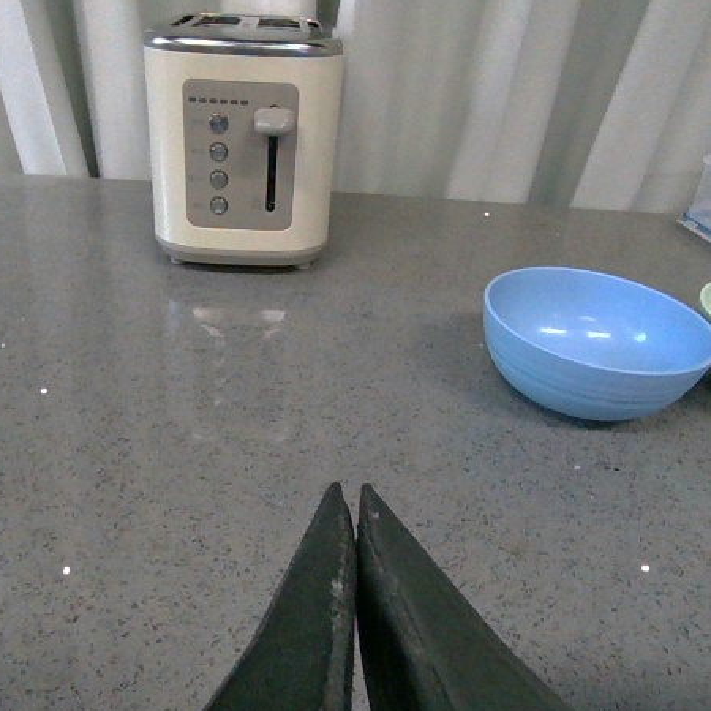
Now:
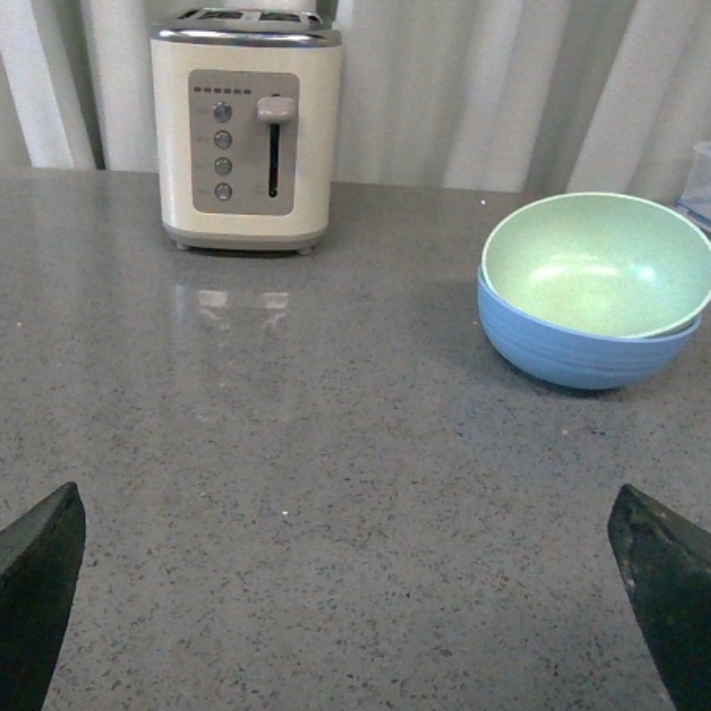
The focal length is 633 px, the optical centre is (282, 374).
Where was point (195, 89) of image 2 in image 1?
[189, 99]
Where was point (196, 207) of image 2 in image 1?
[191, 221]
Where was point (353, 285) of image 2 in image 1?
[353, 303]
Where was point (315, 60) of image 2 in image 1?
[315, 70]
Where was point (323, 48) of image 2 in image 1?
[323, 57]
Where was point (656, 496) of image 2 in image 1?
[676, 541]
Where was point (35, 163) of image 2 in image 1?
[27, 170]
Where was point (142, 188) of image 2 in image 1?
[137, 198]
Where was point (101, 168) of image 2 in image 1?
[95, 175]
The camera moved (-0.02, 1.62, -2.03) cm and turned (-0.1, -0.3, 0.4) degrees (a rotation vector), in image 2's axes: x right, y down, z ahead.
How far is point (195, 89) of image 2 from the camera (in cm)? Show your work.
Same point in image 1: (189, 99)
Lens distortion: small
Corrected for the turn = (189, 99) rotated by (0.1, 0.3, -0.4) degrees = (190, 99)
Disparity in y = 99 − 89 = 10 px
Pixels from centre = 99 − 374 = -275 px
Depth = (focal length × move down − pixels from centre × move ahead) / disparity = (633 × 1.62 − (-275) × (-2.03)) / 10 = (1025.46 − 558.25) / 10 = 467.21 / 10 = 46.7 cm
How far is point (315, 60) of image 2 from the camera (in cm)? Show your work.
Same point in image 1: (315, 70)
Lens distortion: small
Corrected for the turn = (315, 70) rotated by (0.1, 0.3, -0.4) degrees = (316, 68)
Disparity in y = 68 − 60 = 8 px, too small to triangulate
Depth ≈ 47.2 cm
